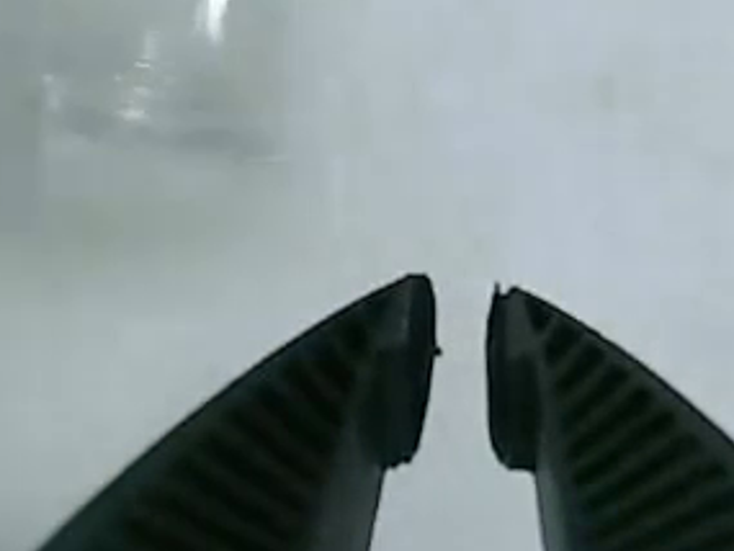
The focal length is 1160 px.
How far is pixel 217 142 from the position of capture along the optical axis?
0.19 meters

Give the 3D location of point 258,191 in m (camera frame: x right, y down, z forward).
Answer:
(-0.018, -0.014, 0.193)

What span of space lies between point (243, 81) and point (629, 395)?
0.327ft

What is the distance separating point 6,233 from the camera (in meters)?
0.20

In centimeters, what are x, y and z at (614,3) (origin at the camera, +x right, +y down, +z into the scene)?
(4.0, -4.4, 18.3)

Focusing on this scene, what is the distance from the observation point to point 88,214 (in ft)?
0.64

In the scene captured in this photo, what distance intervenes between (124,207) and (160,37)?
1.11 inches

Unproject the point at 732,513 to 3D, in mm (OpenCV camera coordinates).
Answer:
(31, 20, 97)

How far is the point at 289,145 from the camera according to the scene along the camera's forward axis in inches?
7.53

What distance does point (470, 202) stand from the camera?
0.629 ft

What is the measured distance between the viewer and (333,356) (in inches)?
4.84

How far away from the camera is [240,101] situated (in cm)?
19.0

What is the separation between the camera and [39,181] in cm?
19.4

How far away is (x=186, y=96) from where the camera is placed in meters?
0.19
